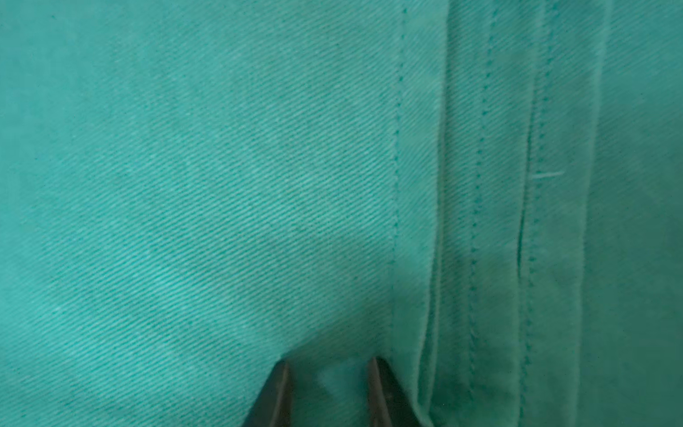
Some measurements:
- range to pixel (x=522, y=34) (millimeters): 88
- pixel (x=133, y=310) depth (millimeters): 92
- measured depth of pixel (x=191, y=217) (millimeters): 91
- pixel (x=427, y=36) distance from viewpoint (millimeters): 89
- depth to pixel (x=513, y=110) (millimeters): 89
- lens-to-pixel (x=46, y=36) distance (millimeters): 87
